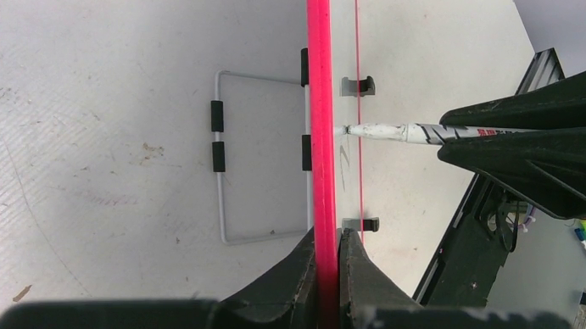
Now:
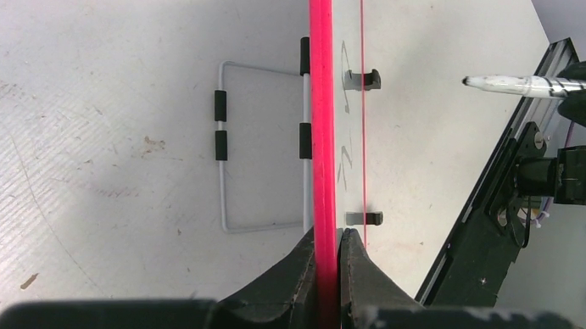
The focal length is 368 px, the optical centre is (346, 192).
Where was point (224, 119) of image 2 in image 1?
[221, 130]
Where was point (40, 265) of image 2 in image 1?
[34, 277]
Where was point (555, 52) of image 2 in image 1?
[540, 61]
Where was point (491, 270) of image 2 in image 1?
[481, 275]
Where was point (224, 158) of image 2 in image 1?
[221, 169]
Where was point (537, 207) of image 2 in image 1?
[524, 211]
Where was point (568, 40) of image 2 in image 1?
[552, 50]
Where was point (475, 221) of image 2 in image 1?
[466, 227]
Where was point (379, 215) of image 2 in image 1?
[376, 222]
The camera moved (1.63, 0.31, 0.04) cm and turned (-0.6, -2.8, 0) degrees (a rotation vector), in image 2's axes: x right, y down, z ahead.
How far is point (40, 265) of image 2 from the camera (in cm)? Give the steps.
Match in image 1: (34, 277)
Lens distortion: small
Without the rotation = (34, 277) rotated by (0.6, 2.8, 0) degrees = (64, 270)
Disparity in x = 64 - 40 = 24 px
Pixels from centre = 64 - 346 = -282 px
Depth = (focal length × move right - pixels from centre × move ahead) / disparity = (368 × 1.63 - (-282) × 0.04) / 24 = (599.84 - (-11.28)) / 24 = 611.12 / 24 = 25.5 cm
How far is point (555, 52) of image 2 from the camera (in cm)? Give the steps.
Match in image 1: (540, 61)
Lens distortion: small
Without the rotation = (540, 61) rotated by (0.6, 2.8, 0) degrees = (564, 53)
Disparity in x = 564 - 555 = 9 px, too small to triangulate
Depth ≈ 67.4 cm
